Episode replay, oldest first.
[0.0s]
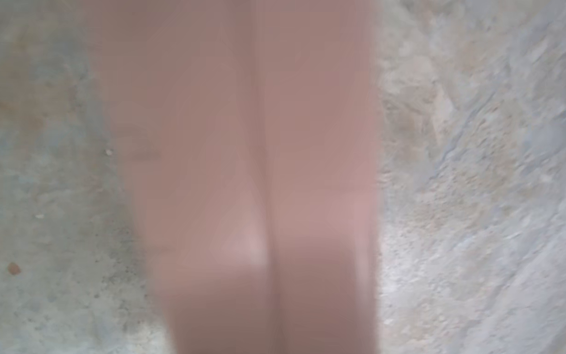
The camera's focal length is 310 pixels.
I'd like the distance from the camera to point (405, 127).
About 0.10 m
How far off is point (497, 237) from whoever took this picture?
About 0.12 m
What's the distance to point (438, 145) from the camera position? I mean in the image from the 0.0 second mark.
About 0.11 m
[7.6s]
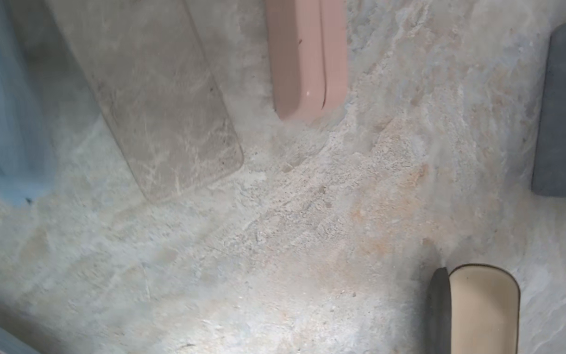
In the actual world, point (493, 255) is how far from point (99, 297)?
About 0.36 m
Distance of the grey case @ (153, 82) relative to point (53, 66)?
About 0.07 m
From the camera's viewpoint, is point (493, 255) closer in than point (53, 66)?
No
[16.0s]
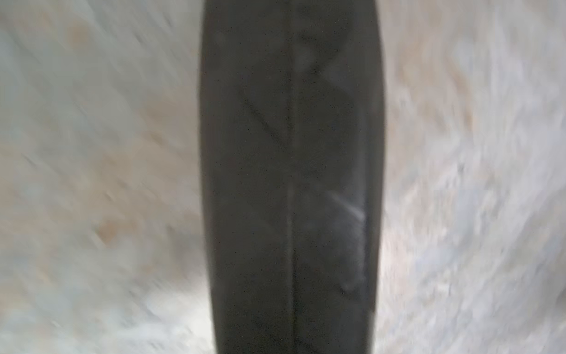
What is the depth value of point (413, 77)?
About 0.11 m
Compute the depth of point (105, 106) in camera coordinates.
About 0.10 m
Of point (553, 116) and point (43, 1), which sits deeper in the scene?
Point (553, 116)
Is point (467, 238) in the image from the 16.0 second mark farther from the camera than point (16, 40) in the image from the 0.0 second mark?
Yes
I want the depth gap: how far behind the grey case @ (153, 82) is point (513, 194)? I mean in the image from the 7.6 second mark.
About 0.13 m
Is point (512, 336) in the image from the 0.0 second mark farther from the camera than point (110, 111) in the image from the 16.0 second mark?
Yes
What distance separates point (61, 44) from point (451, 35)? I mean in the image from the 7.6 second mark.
About 0.30 m
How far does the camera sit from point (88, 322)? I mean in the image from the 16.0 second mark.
About 0.11 m
